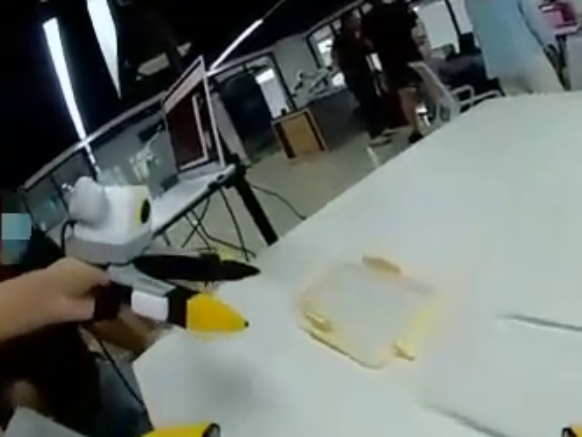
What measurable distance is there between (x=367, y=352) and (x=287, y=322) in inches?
5.34

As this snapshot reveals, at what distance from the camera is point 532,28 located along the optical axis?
159.0cm

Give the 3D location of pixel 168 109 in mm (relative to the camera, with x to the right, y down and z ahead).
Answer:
(-335, -286, 912)

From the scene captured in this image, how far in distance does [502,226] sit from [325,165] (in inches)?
156.73

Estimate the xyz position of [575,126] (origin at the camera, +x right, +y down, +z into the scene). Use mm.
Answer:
(543, -201, 550)

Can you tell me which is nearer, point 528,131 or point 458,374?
point 458,374

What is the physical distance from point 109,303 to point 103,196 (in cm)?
9.7

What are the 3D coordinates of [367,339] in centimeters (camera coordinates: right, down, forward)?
(7.0, 11.6, 33.1)

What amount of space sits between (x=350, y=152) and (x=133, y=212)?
4195 mm

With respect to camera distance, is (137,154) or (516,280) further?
(137,154)

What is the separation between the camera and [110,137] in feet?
16.875

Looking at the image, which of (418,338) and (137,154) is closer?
(418,338)

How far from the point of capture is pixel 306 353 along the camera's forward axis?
36.0cm

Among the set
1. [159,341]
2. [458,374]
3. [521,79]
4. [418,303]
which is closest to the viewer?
[458,374]

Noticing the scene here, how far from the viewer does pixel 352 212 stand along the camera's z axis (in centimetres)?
64.5

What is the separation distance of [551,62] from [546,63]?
0.171 feet

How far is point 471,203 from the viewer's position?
0.470 m

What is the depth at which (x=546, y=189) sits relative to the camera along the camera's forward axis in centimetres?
40.7

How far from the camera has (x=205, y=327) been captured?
0.938 ft

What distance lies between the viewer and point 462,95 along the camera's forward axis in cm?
238.7

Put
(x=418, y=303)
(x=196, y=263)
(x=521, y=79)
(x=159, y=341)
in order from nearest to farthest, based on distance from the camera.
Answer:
(x=418, y=303) → (x=196, y=263) → (x=159, y=341) → (x=521, y=79)

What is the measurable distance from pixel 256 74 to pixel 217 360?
576.0 cm

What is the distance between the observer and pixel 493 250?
0.353 meters
